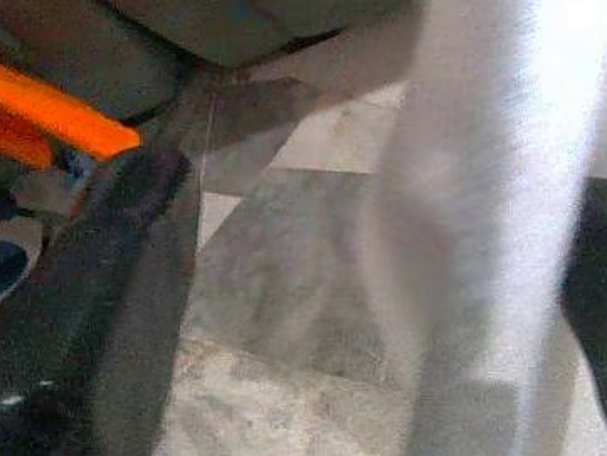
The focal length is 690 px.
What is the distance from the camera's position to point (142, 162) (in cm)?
9.2

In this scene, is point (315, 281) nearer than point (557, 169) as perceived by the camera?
No

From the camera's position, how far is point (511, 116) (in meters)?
0.071

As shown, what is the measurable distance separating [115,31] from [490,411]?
1.014 m

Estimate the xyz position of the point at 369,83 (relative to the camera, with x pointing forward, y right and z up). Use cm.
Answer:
(102.3, 9.9, 22.1)

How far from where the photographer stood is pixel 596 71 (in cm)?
7.2

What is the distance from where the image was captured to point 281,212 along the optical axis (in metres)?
1.031

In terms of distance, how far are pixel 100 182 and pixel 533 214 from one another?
0.173ft

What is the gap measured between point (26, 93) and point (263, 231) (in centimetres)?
41.0

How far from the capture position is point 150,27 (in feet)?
3.267

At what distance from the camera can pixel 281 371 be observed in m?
0.950

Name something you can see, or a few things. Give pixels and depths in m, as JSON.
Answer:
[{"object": "cloth", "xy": [579, 95], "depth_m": 0.071}]

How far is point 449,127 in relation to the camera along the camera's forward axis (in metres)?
0.076

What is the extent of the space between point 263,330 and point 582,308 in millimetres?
914

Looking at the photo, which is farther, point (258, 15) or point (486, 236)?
point (258, 15)

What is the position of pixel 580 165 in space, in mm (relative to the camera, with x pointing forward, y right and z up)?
(75, 31, 7)

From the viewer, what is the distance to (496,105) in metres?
0.071

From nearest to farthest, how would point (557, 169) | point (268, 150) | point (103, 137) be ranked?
point (557, 169)
point (103, 137)
point (268, 150)
